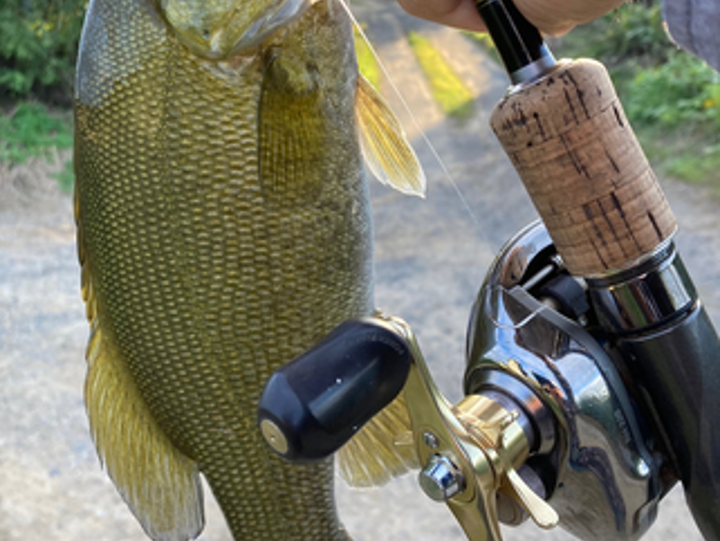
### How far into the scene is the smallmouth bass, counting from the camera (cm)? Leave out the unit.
33.5

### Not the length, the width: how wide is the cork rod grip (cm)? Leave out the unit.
2.7

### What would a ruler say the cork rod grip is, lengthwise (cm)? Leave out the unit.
4.5

